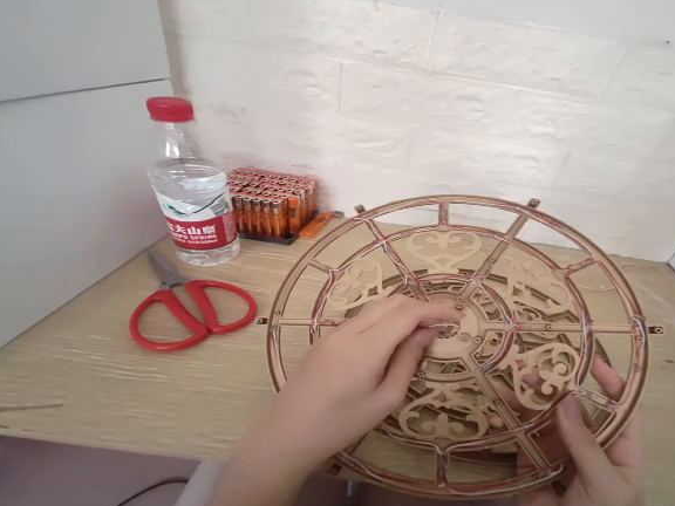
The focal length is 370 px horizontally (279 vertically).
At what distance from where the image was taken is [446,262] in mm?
269

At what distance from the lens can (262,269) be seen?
45.8 centimetres

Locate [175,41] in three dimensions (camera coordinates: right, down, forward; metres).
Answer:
(-0.177, -0.317, 0.444)

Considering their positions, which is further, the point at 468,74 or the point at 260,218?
the point at 260,218

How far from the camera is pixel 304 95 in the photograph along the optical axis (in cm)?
45.0

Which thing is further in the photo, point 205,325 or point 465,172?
point 465,172

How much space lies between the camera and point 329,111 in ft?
1.491

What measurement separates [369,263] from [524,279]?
4.65 inches

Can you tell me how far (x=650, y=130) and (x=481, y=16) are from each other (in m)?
0.261

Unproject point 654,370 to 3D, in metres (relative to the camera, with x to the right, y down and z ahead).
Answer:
(0.312, 0.156, 0.319)

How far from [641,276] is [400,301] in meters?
0.444

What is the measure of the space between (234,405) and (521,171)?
45.2 centimetres

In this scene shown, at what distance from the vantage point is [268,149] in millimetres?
526

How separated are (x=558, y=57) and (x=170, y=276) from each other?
0.521 m

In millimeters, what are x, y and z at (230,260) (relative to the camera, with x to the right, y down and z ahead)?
(-119, 10, 474)

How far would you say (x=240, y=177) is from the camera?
0.525m

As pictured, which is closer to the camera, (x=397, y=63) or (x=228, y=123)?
(x=397, y=63)

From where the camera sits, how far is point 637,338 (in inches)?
8.36

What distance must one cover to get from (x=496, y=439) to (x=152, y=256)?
42.3 centimetres

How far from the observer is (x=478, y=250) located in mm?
263

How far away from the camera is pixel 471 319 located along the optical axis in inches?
10.06
